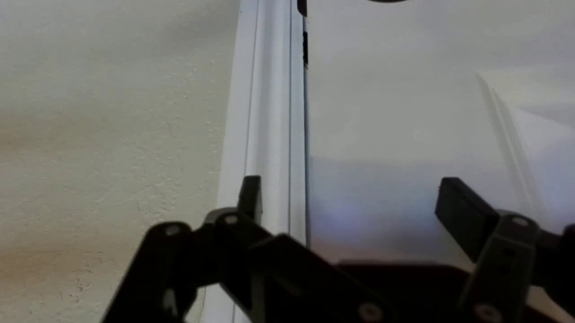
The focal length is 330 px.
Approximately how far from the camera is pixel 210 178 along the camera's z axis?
26.6cm

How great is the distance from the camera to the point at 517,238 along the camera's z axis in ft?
0.350

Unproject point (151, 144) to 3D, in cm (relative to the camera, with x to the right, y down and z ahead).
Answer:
(-12.3, -1.6, 29.4)

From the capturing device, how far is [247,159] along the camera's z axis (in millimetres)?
252

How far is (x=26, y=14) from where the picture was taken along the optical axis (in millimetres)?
435

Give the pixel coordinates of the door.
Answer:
(395, 116)

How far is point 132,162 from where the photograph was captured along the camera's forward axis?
0.288 meters

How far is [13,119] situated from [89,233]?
0.181 metres

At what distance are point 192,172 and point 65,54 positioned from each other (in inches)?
9.70

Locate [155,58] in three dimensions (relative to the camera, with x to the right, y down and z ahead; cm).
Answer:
(-14.2, -11.0, 34.9)

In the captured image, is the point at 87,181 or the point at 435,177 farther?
the point at 87,181

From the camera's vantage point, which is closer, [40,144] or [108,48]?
[40,144]

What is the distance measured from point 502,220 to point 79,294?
269mm

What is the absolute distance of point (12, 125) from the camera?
1.105 feet

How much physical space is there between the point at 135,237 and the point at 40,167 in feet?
0.436

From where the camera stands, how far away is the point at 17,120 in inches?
13.35

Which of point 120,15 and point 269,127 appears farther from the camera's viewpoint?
point 120,15

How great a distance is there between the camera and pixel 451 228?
0.491ft
